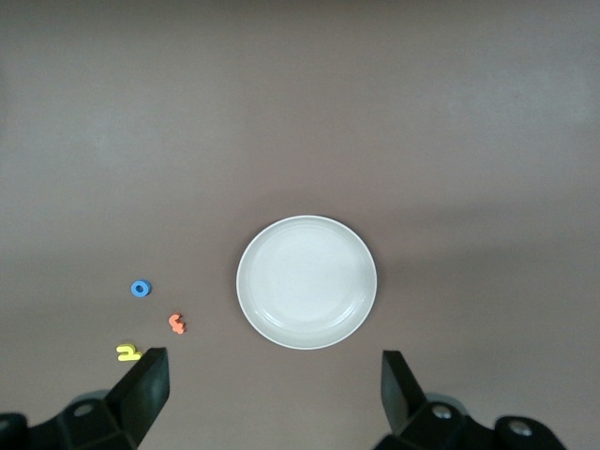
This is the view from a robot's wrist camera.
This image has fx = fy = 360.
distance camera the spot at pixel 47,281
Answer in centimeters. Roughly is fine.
It's 53 centimeters away.
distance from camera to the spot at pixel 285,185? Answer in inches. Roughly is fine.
The camera is 20 inches from the spot at pixel 285,185.
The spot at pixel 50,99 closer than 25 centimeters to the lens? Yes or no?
No.
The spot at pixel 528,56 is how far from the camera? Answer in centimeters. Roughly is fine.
The camera is 48 centimeters from the spot at pixel 528,56.
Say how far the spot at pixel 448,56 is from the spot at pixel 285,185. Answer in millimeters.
Roughly 278 millimeters.
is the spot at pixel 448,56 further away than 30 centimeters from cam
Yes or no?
Yes.
